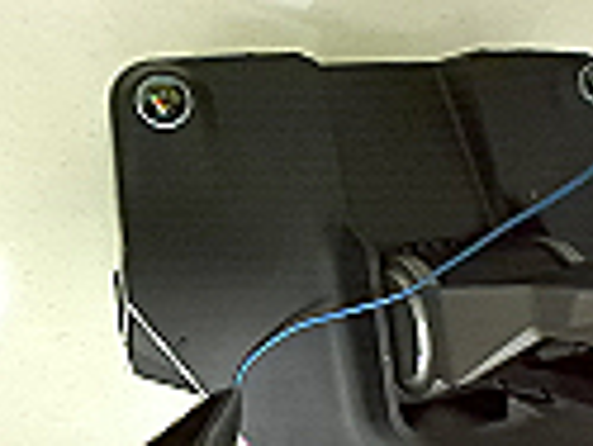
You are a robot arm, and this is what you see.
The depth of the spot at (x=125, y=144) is 42.0cm.
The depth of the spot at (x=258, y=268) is 41.5cm.
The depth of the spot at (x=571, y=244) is 49.7cm.
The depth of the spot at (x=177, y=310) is 39.9cm.
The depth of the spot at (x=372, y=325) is 38.2cm.
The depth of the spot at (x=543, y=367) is 27.9cm.
